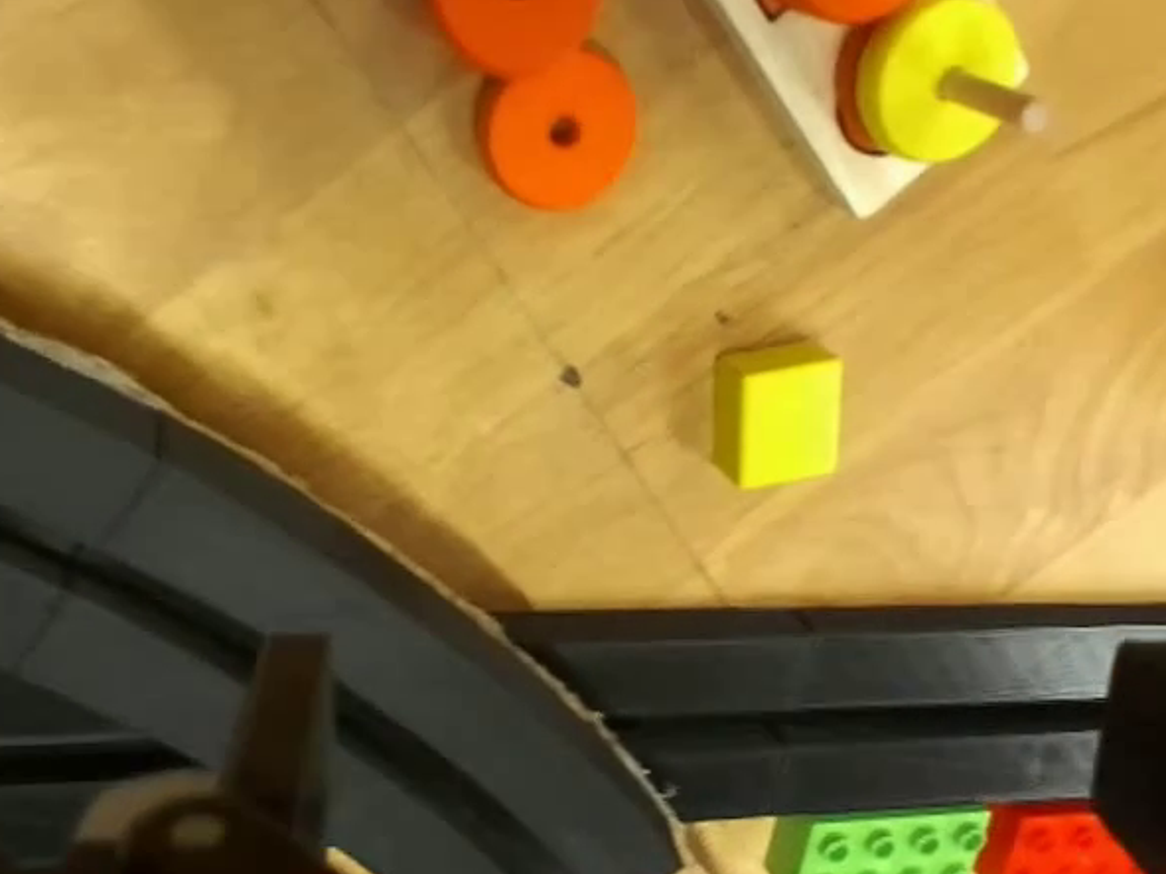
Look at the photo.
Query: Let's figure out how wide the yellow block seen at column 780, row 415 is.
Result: 3.4 cm
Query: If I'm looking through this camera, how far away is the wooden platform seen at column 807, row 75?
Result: 33.3 cm
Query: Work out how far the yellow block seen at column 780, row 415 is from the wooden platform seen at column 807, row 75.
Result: 8.5 cm
